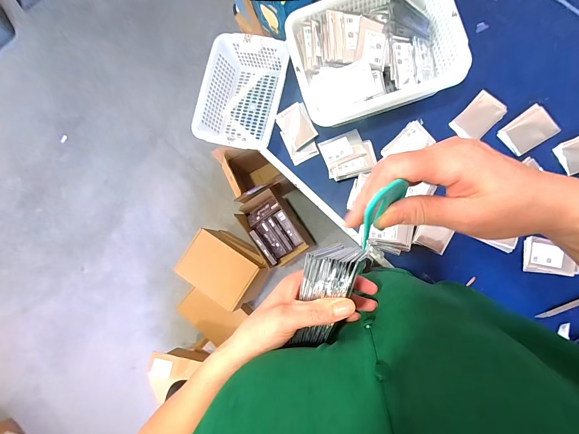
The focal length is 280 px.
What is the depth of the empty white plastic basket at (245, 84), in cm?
71.4
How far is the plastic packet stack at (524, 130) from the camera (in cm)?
65.1
